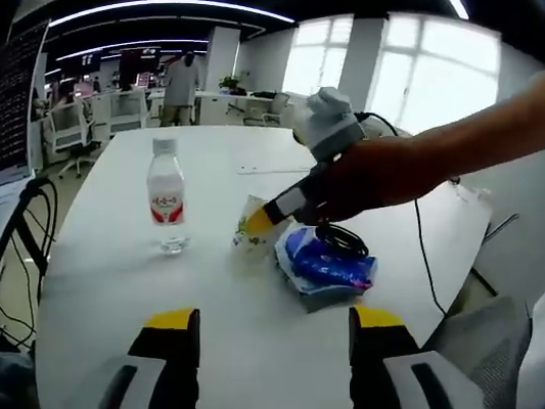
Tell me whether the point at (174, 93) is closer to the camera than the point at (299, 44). Yes
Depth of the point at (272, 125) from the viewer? 10.6 feet
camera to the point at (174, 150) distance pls 0.8 feet
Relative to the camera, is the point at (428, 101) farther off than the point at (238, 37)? No
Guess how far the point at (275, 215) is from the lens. 0.8 feet
